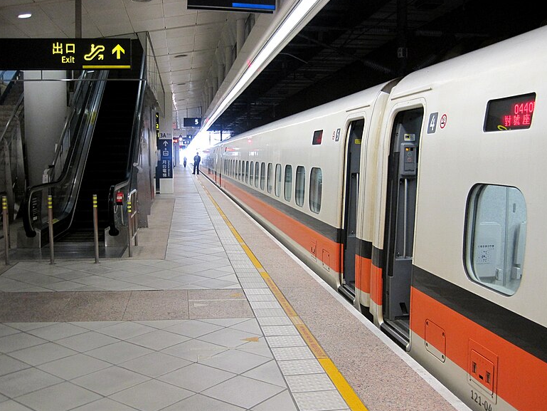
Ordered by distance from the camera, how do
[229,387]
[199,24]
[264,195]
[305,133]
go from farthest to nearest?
1. [199,24]
2. [264,195]
3. [305,133]
4. [229,387]

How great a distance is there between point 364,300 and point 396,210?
117cm

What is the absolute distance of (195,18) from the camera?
1545 centimetres

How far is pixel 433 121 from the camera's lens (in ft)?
14.0

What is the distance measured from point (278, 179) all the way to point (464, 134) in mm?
7625

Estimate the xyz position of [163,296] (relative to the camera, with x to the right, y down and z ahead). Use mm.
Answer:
(-1407, 1170, 6991)

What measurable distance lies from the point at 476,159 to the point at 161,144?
21.7 meters

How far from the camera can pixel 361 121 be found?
658cm

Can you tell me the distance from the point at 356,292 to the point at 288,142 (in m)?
4.68

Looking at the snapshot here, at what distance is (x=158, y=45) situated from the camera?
18.9 m

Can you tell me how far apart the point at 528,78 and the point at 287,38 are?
5600 millimetres

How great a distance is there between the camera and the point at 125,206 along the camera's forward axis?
10.1 m

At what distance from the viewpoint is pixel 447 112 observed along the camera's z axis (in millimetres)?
4064

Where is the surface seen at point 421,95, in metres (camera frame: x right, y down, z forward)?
(1.23, -0.91, 4.56)

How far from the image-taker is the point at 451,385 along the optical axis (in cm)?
399

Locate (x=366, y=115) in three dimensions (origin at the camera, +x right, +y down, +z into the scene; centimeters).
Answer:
(102, -99, 598)

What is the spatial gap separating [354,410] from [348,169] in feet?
11.7

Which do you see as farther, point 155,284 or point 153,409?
point 155,284

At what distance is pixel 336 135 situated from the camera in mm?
7134

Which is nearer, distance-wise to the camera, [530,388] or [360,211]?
[530,388]

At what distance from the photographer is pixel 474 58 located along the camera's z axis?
3934 mm

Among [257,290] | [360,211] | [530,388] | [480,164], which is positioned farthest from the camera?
[257,290]

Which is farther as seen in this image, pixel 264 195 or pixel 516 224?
pixel 264 195
